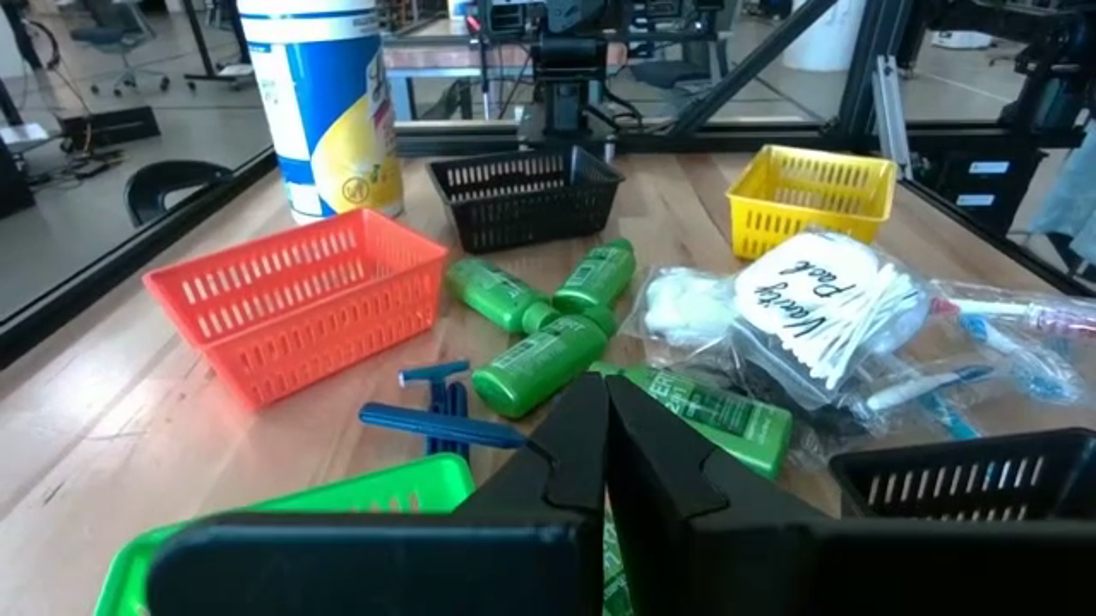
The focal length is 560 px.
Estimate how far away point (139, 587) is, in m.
0.172
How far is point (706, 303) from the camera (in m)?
0.368
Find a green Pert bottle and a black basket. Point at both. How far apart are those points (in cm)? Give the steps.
Green Pert bottle: at (600, 279), depth: about 38.4 cm
Black basket: at (526, 197), depth: about 45.8 cm
Offset in the image plane: about 9.0 cm
Depth offset = 45.8 - 38.4 = 7.4 cm
Distance = sqrt(offset in the image plane^2 + depth offset^2) = sqrt(9.0^2 + 7.4^2) = 11.7 cm
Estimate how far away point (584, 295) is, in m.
0.367
